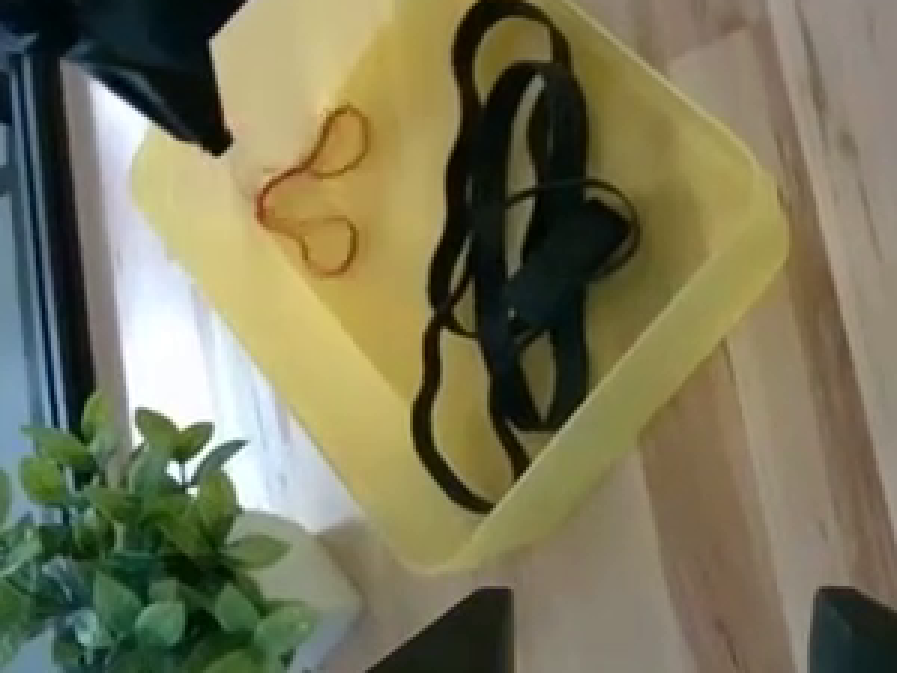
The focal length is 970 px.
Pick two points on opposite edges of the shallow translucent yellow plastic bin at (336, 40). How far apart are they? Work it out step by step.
Actual size: about 20.2 cm
Edges: (284, 398), (597, 24)
Size in pixels = sqrt((597 - 284)^2 + (398 - 24)^2) = 488 px
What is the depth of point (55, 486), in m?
0.36
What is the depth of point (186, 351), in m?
0.51
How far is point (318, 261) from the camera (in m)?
0.47
